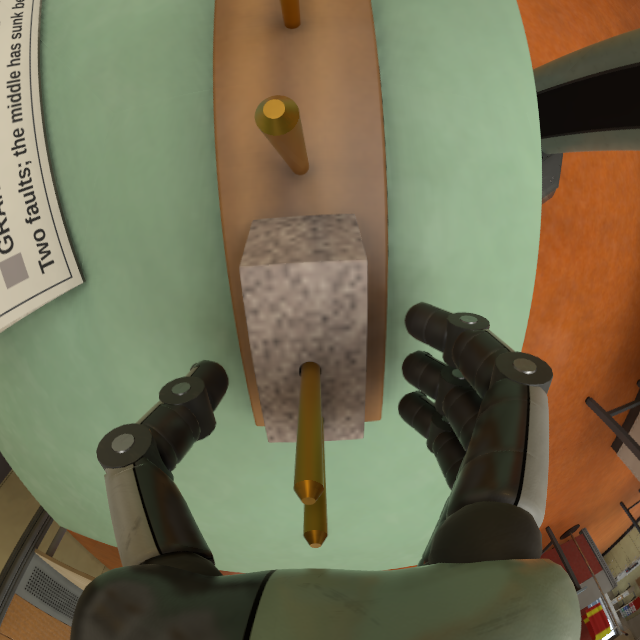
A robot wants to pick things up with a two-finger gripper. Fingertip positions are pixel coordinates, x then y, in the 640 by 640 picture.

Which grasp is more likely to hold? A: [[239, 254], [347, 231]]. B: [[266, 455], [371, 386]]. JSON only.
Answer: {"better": "B", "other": "finger_hits_object"}

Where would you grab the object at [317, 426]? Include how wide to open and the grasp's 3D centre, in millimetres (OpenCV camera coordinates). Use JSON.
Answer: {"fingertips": [[233, 416], [384, 396]], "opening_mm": 49, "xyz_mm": [-4, 28, 93]}

